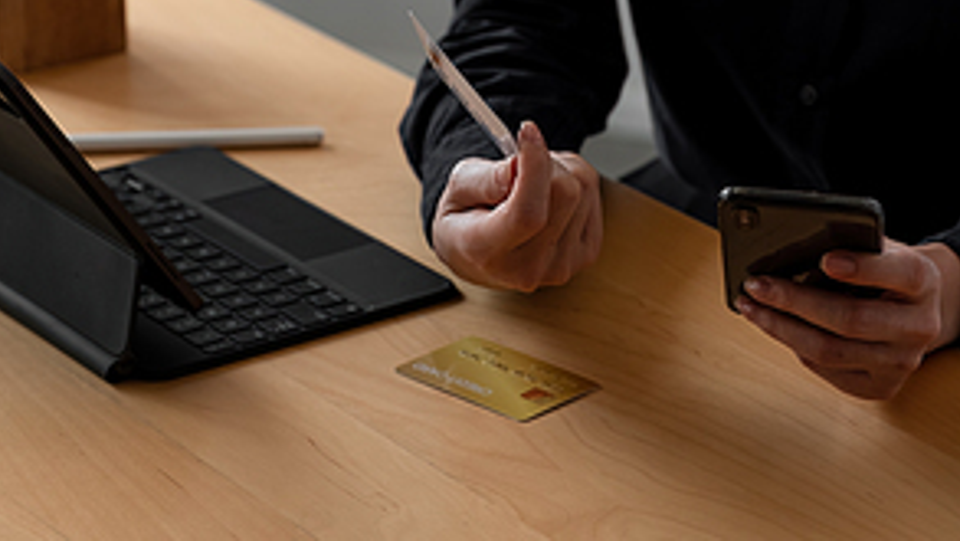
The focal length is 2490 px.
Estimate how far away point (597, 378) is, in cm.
117.2
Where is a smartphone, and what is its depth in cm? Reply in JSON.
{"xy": [791, 234], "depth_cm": 112.3}
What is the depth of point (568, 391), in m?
1.157
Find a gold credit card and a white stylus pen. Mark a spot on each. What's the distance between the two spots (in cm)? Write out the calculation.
Gold credit card: at (496, 378), depth ≈ 116.6 cm
White stylus pen: at (194, 139), depth ≈ 142.2 cm
Offset in the image plane ≈ 20.0 cm
Depth offset = 142.2 - 116.6 = 25.6 cm
Total distance = sqrt(offset in the image plane^2 + depth offset^2) = sqrt(20.0^2 + 25.6^2) = 32.5 cm
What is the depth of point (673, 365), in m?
1.185
